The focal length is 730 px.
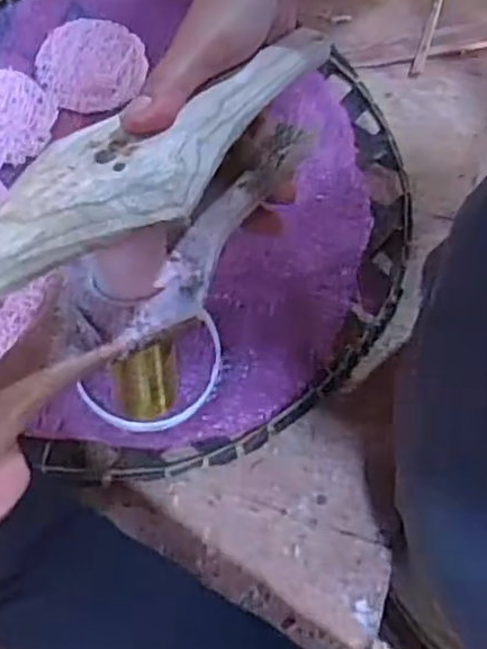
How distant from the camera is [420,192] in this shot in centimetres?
51.1

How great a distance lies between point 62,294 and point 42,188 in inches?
2.56

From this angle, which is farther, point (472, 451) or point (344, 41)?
point (344, 41)

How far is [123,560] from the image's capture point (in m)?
0.328

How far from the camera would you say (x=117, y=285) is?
0.325 meters

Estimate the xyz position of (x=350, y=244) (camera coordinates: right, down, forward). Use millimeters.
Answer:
(71, -55, 486)

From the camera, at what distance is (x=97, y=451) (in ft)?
1.417

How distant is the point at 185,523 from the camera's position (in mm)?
437

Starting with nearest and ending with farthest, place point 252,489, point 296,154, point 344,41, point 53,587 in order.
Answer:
point 53,587 → point 296,154 → point 252,489 → point 344,41

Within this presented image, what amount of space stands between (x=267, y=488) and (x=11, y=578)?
0.184 m

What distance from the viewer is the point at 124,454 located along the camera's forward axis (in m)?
0.433

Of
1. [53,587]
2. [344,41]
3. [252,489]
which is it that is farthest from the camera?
[344,41]

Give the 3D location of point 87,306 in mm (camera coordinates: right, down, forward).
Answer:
(-68, -9, 319)

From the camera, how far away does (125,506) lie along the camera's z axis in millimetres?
435

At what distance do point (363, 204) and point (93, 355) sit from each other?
0.259 metres

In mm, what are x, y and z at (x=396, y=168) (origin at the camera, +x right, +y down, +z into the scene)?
(108, -112, 509)

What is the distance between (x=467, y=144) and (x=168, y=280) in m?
0.301

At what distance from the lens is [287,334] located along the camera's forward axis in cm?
46.8

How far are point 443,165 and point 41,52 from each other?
1.015ft

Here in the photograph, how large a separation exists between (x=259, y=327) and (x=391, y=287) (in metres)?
0.090

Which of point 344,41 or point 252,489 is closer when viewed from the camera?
point 252,489

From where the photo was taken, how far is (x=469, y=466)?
323mm
